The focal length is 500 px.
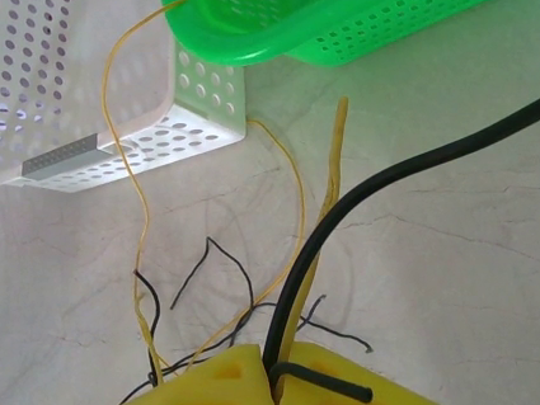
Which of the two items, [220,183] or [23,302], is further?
[23,302]

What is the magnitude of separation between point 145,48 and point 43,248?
0.660 feet

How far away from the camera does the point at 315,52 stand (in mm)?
277

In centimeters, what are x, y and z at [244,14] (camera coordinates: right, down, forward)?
(-1.5, -11.4, 29.8)

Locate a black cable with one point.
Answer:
[397,172]

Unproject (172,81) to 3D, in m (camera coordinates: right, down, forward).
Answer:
(-0.054, -0.067, 0.274)

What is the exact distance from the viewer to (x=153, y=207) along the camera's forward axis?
38.3 cm

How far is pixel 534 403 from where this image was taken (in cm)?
22.5

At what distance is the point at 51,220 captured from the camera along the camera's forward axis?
0.453 meters

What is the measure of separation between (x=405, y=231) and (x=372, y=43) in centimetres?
10.8

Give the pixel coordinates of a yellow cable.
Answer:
(334, 178)

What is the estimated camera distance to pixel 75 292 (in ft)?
1.362

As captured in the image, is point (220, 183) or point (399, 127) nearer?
point (399, 127)

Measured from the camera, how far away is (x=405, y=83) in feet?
0.945

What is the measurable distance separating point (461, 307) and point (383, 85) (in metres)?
0.133

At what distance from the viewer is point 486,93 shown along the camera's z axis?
26.2 centimetres

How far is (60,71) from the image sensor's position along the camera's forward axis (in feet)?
1.492

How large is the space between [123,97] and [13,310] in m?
0.222

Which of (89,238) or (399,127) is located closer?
(399,127)
